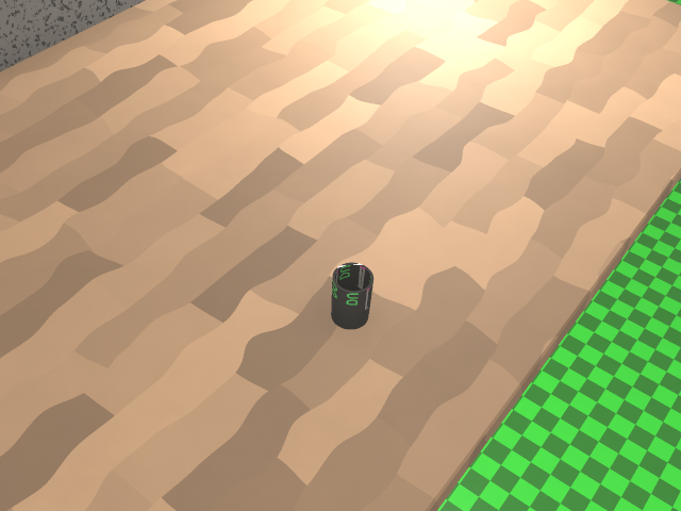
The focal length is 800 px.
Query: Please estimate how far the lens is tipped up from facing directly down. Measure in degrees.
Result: 44
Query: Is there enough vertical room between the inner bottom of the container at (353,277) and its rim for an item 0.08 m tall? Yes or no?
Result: no
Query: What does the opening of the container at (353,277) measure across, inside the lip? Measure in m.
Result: 0.03
